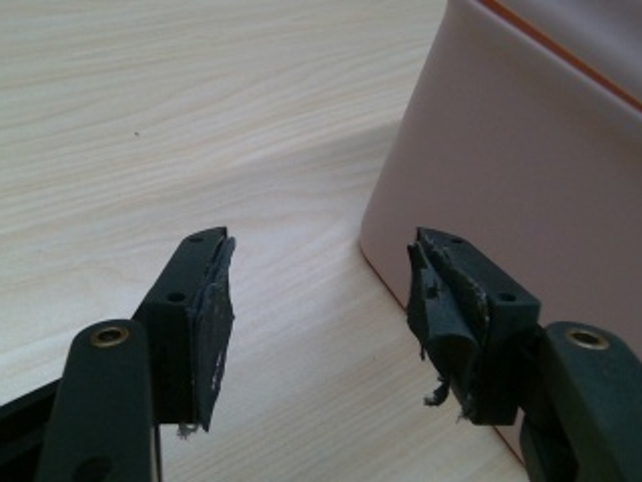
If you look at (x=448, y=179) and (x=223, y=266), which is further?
(x=448, y=179)

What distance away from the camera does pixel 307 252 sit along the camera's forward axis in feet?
0.720

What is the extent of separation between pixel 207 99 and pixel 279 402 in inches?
7.70

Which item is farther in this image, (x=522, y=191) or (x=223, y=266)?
(x=522, y=191)

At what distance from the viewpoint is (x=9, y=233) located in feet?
0.625

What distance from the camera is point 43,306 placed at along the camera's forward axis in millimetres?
174

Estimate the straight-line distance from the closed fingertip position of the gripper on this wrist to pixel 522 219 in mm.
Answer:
68

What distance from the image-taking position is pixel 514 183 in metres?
0.136

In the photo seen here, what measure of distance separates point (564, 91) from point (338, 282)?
0.126 m

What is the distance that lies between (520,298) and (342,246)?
15.1cm

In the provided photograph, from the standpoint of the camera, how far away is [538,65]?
0.115 meters

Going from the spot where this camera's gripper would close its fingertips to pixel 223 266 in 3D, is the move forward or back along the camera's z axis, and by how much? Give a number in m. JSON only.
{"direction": "back", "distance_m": 0.024}

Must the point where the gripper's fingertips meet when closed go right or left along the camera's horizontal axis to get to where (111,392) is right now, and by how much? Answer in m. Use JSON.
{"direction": "left", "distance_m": 0.028}

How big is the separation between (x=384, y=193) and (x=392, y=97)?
151 millimetres

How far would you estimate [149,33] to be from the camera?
0.310 meters

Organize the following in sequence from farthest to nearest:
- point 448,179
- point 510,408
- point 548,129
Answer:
point 448,179
point 548,129
point 510,408

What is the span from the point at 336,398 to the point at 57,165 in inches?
7.26

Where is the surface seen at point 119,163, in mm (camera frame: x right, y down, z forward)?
(-110, -42, 229)

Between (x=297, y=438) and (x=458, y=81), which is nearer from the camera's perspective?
(x=458, y=81)

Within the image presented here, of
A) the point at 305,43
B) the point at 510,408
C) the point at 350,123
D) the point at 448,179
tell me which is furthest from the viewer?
the point at 305,43

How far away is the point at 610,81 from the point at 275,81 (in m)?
0.234

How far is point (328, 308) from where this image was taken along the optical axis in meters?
0.203

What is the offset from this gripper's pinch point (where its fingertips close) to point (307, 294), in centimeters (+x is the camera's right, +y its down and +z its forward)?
(-0.7, 1.7, 9.1)

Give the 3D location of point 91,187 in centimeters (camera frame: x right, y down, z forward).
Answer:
(-11.9, -2.8, 21.6)

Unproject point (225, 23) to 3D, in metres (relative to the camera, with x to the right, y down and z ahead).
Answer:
(-0.076, -0.172, 0.339)

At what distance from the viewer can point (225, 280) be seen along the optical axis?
3.56 inches

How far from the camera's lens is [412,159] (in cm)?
17.1
